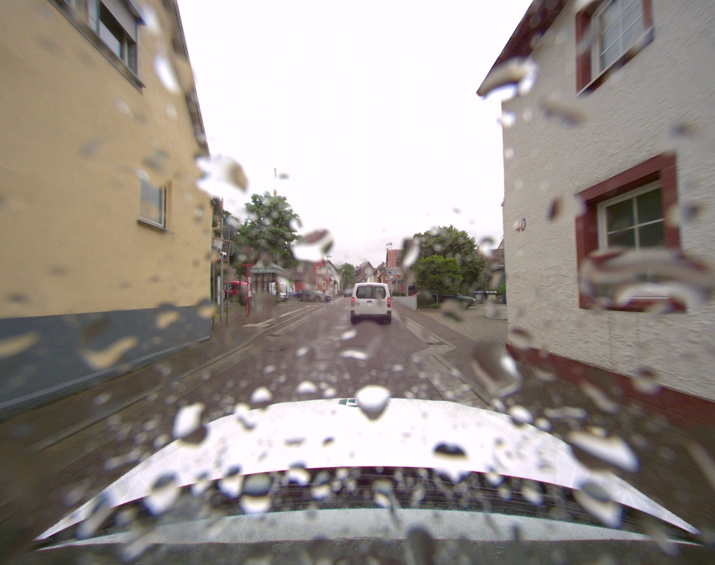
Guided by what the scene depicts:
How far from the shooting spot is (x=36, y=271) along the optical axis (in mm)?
3764

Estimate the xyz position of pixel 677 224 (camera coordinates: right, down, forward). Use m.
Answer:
(3.11, -0.56, 2.89)

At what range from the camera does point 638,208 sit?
142 inches

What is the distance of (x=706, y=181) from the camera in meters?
2.64

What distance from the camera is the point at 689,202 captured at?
9.12ft

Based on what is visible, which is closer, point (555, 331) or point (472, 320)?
point (555, 331)

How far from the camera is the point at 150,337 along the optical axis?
19.6 feet

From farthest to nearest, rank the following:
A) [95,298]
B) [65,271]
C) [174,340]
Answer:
[174,340] > [95,298] > [65,271]

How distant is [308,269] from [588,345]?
4478 centimetres

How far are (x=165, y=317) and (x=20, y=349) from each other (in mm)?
2909

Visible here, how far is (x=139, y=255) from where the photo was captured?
565 centimetres

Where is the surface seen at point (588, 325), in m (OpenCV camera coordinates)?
(3.15, 0.58, 4.05)

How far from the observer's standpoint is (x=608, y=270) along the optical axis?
4026 millimetres

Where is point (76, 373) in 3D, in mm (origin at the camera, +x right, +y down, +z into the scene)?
(-4108, 1321, 4362)

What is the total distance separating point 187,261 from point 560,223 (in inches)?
314

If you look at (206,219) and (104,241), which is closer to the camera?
(104,241)

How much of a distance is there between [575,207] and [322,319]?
12035 mm

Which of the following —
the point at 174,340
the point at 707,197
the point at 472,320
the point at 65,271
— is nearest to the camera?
the point at 707,197

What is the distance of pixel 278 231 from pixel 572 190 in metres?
20.8

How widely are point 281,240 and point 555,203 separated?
2054 cm

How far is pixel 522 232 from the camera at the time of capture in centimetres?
561

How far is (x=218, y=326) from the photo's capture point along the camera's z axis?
11.0m

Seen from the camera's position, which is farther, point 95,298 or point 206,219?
point 206,219
